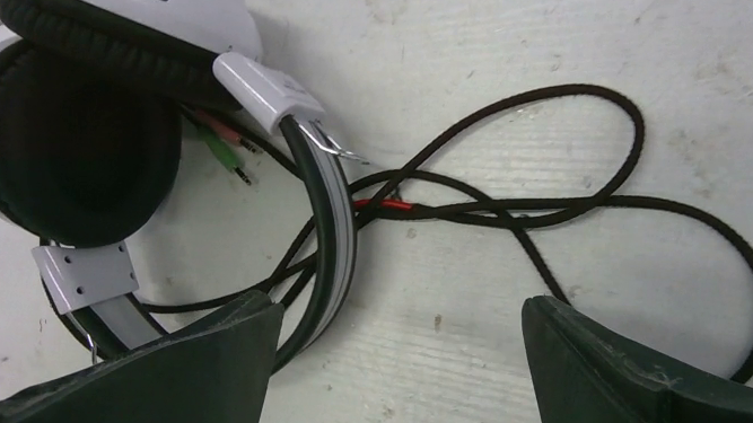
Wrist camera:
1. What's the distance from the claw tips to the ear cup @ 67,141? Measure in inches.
6.9
